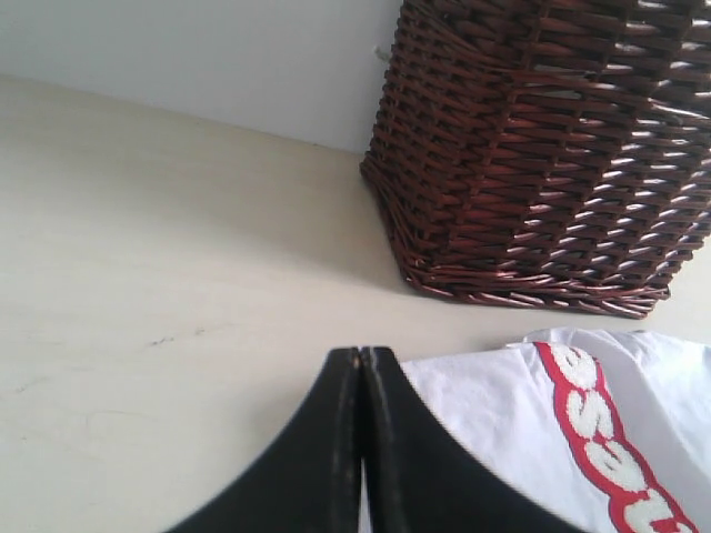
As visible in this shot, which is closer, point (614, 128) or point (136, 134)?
point (614, 128)

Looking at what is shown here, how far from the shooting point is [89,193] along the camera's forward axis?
1.514ft

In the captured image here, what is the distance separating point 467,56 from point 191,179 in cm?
28.4

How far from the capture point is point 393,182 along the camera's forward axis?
528 mm

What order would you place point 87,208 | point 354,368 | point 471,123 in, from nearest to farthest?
point 354,368, point 471,123, point 87,208

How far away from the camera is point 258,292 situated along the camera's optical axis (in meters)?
0.417

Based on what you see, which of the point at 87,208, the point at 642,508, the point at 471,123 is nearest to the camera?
the point at 642,508

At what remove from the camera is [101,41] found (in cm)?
58.6

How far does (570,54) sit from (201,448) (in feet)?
1.079

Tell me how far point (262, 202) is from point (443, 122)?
0.198m

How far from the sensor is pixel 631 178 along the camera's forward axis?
42.3 cm

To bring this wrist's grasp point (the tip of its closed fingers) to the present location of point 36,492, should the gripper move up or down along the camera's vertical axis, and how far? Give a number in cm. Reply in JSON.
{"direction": "down", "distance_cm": 8.6}

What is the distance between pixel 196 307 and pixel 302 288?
87 millimetres

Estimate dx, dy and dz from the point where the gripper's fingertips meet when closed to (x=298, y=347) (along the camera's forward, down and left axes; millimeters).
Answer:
(262, 42, 40)

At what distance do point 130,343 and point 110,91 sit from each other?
38.1cm

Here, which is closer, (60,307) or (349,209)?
(60,307)

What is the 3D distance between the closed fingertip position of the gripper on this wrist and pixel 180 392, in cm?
23.8

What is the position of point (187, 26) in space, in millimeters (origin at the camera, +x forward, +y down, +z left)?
(584, -229, 176)

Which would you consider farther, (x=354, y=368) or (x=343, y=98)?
(x=343, y=98)

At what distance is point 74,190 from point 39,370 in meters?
0.196

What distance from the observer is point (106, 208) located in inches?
17.80

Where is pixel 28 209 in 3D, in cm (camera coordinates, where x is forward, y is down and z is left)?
(42.4, -2.5, 24.9)

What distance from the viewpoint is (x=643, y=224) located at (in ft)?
1.512

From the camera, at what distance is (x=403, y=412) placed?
0.286ft

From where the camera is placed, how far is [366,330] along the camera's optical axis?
0.415 meters

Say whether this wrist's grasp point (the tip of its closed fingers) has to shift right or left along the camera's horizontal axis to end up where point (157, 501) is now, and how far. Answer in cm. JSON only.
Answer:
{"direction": "left", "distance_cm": 9.8}

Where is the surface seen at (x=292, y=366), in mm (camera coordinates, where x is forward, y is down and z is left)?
(365, 83, 41)
